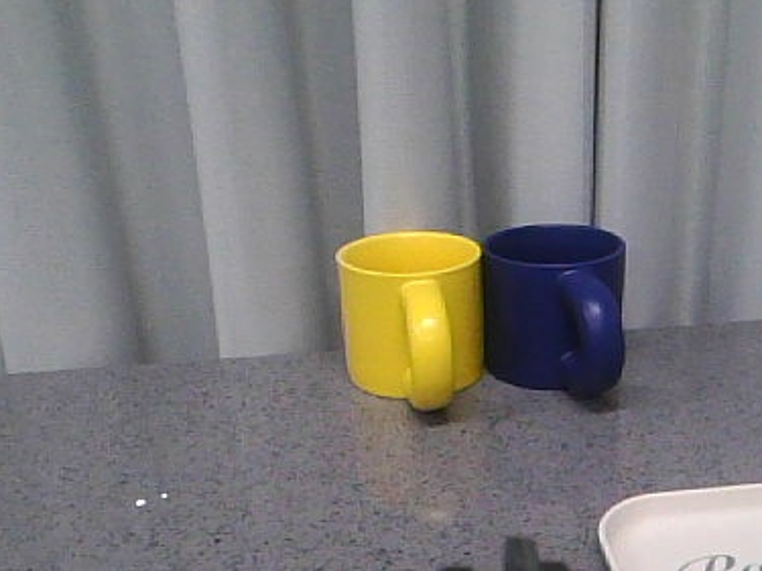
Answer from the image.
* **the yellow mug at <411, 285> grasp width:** 8.6 centimetres
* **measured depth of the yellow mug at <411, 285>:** 56.6 centimetres
